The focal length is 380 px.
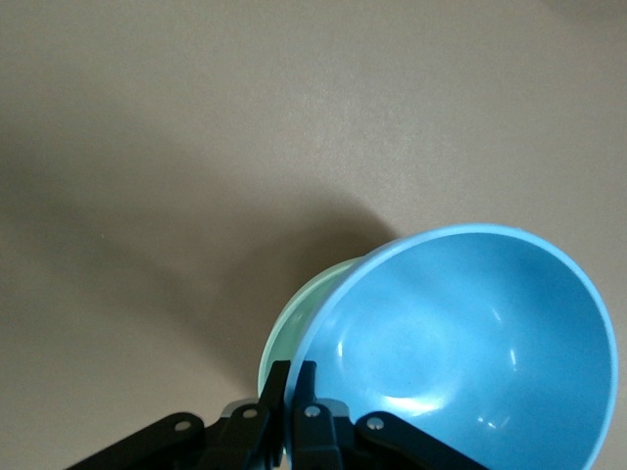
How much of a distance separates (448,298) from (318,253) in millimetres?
87

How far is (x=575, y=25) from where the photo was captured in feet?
0.764

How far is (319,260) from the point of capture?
0.238m

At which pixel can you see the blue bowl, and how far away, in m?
(470,352), 0.182 m

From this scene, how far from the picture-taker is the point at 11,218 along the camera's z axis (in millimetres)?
208

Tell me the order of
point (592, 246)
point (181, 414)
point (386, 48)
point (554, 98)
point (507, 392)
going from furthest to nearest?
1. point (592, 246)
2. point (554, 98)
3. point (386, 48)
4. point (507, 392)
5. point (181, 414)

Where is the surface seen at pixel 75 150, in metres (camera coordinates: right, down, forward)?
(-0.132, -0.049, 0.206)

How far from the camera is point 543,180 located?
0.819 ft

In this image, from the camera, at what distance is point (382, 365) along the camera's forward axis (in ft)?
0.602

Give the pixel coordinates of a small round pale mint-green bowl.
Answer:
[294, 328]

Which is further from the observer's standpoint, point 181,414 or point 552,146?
point 552,146

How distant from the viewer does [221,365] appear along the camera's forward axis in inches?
9.58

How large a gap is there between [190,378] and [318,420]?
0.157 metres

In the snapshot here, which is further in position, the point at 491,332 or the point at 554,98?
the point at 554,98

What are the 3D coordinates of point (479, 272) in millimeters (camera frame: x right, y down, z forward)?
(71, 15, 164)

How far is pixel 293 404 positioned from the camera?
12.6 cm

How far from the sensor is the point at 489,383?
179 mm

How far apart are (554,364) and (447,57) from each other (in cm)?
17.6

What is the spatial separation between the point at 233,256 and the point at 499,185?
6.91 inches
